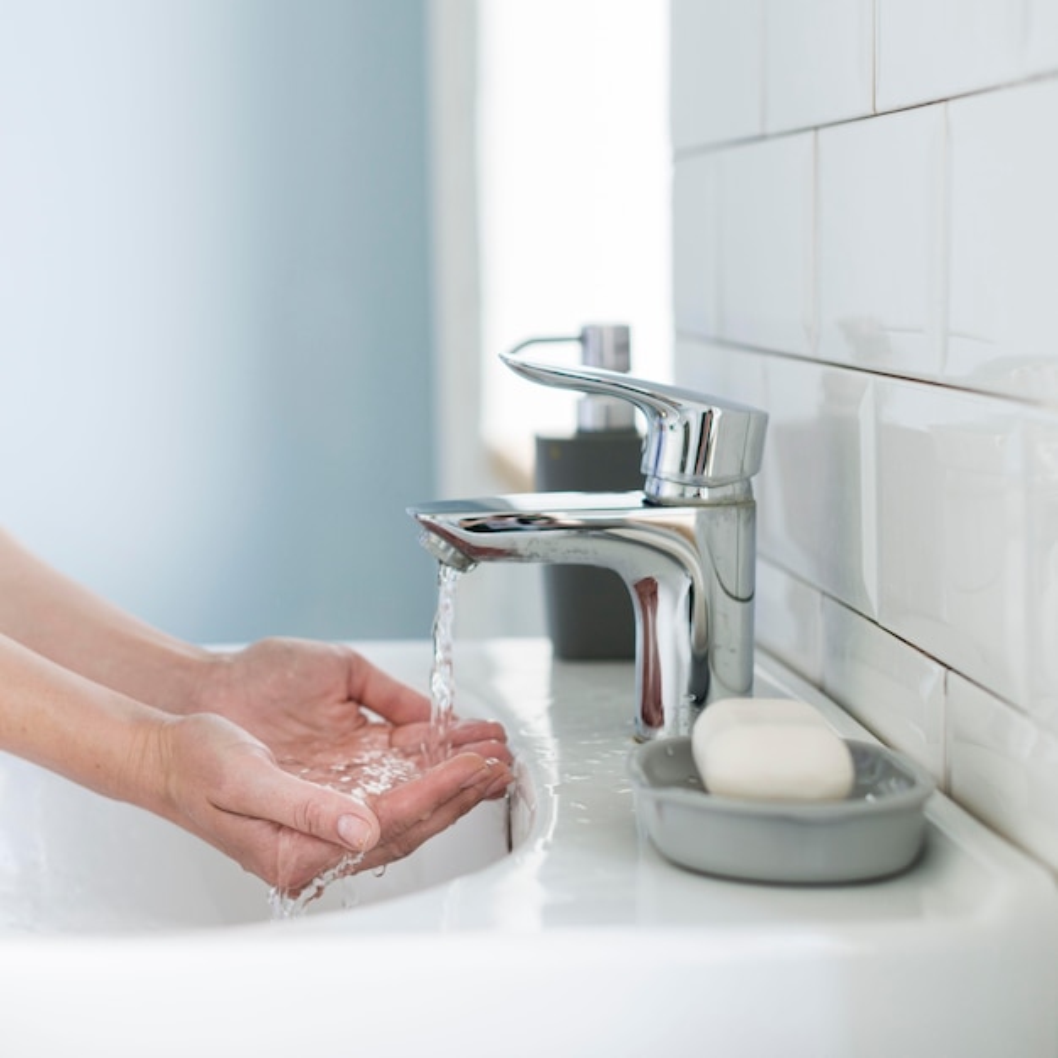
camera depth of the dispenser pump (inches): 51.4
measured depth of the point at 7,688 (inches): 43.4
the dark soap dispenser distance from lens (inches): 51.5
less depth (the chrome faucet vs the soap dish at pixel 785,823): soap dish
